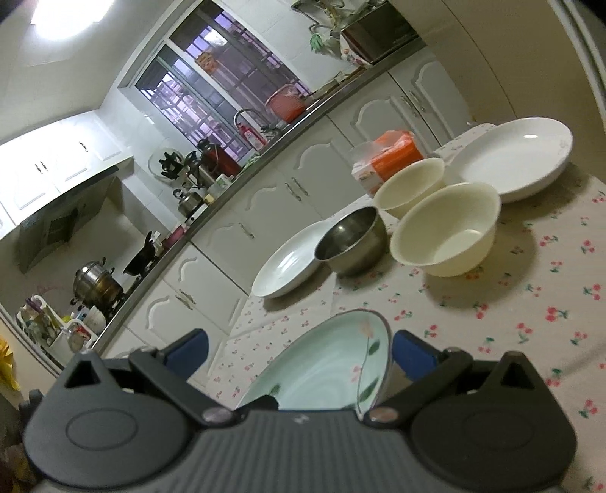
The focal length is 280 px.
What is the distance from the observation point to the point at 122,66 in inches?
56.84

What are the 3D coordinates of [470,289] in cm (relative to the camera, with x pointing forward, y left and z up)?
(21.0, -14.0, -1.8)

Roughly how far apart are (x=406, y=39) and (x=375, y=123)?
0.534 m

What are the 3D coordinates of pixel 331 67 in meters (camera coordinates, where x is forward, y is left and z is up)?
(1.441, -0.165, 1.232)

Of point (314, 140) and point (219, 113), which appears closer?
point (314, 140)

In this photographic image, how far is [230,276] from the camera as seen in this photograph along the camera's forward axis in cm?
185.6

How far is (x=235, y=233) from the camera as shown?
1671mm

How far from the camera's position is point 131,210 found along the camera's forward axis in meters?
1.845

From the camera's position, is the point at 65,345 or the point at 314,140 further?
the point at 314,140

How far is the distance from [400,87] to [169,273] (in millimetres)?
1551

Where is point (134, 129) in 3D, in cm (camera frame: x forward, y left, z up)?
(172.9, 131.3, 106.7)

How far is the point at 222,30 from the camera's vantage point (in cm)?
143.1

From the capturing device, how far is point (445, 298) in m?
0.225

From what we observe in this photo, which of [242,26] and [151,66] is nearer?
[242,26]

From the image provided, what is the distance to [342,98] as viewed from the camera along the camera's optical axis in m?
1.176

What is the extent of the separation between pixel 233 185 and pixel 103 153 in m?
1.102

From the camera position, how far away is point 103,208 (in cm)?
172.9

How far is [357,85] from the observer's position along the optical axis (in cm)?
112.7

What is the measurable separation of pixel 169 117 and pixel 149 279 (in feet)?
4.479

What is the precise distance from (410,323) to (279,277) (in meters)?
0.321

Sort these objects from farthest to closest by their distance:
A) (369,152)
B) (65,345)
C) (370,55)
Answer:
(370,55), (65,345), (369,152)

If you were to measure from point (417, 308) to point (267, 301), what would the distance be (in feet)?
0.991

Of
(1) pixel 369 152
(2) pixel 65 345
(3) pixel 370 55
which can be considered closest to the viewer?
(1) pixel 369 152
